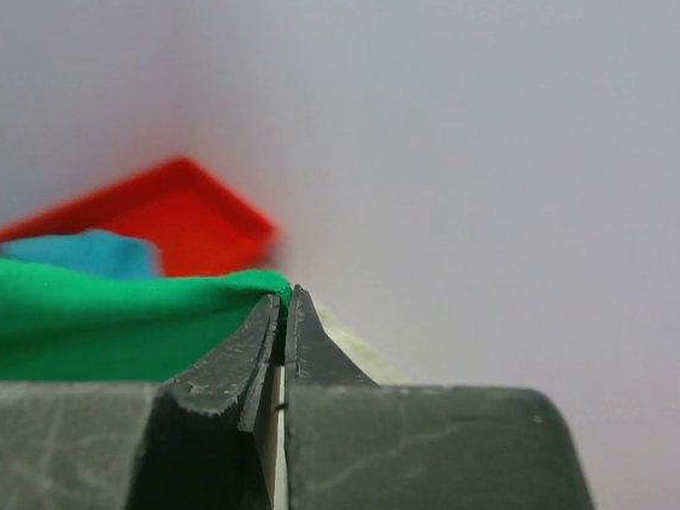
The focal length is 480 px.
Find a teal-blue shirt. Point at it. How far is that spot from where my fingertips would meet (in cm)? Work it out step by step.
Where the fingertips would meet: pixel (286, 300), depth: about 14.9 cm
Teal-blue shirt: pixel (77, 252), depth: about 79.6 cm
Forward = object depth - fingertip depth = 79.6 - 14.9 = 64.7 cm
Right of the fingertips: about -37.5 cm
Down from the fingertips: about 0.1 cm
Total distance = sqrt(forward^2 + right^2 + down^2) = sqrt(64.7^2 + (-37.5)^2 + 0.1^2) = 74.8 cm
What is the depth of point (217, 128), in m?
0.850
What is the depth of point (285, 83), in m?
0.686
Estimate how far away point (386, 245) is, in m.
0.682
